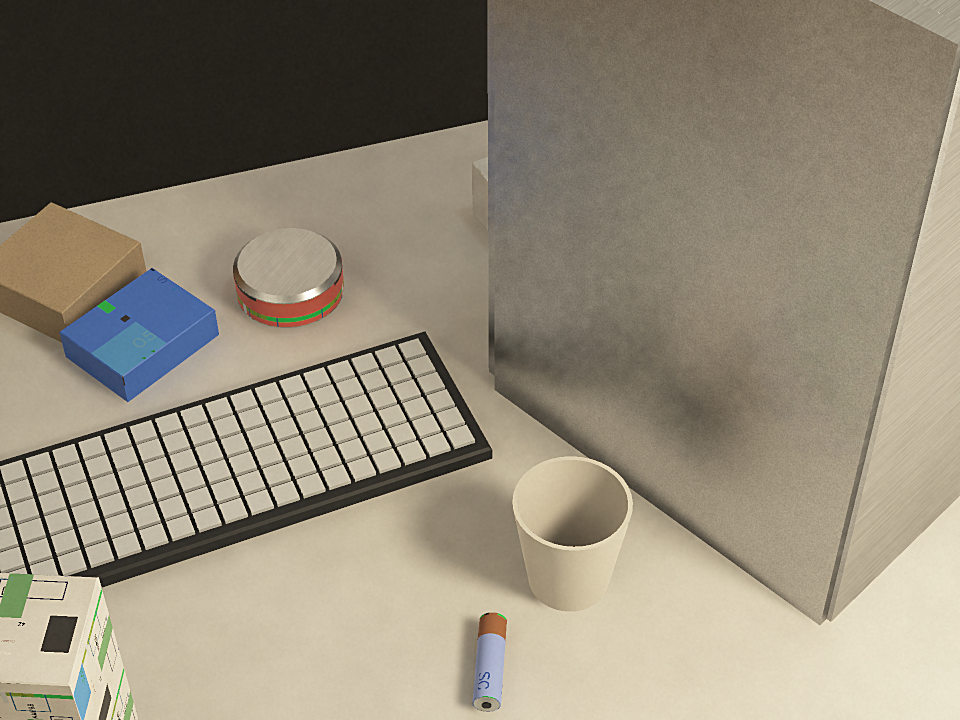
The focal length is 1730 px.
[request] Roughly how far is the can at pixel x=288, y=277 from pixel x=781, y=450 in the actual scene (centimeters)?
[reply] Around 43.9 cm, point to point.
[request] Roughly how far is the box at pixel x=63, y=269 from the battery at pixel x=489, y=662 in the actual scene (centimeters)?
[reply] Around 47.9 cm, point to point.
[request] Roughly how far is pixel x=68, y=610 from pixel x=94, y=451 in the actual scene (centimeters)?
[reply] Around 33.3 cm, point to point.
